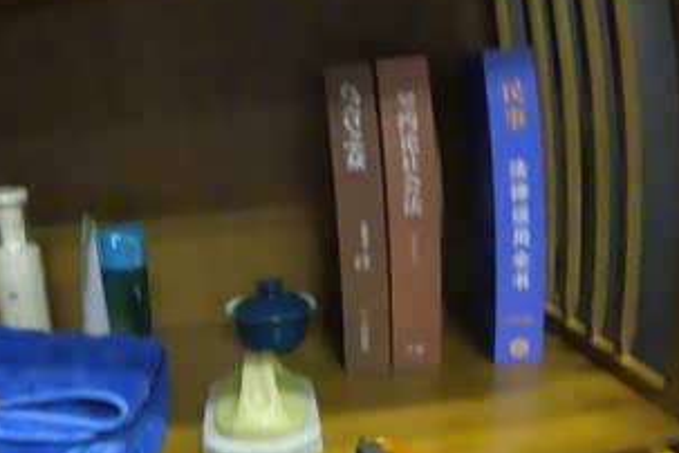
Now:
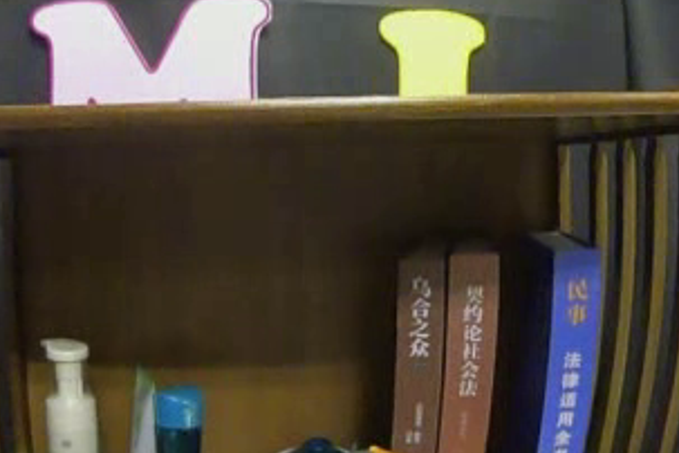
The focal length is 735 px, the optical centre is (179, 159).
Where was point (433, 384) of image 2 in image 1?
[376, 200]
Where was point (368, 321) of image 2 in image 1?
[312, 155]
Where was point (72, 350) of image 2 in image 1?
[12, 195]
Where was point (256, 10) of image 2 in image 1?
out of view
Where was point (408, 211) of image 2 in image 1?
[344, 40]
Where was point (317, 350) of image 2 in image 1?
[265, 193]
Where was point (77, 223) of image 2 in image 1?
[15, 82]
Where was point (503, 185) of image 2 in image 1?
[438, 11]
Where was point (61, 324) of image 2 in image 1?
[6, 178]
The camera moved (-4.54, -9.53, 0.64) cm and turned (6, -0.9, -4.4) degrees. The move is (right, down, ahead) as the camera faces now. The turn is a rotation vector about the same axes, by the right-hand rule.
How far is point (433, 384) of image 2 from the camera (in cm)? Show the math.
Same point in image 1: (376, 200)
Lens distortion: too large to triangulate
Depth ≈ 51.3 cm
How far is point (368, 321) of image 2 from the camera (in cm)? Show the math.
Same point in image 1: (312, 155)
Lens distortion: too large to triangulate
Depth ≈ 67.5 cm
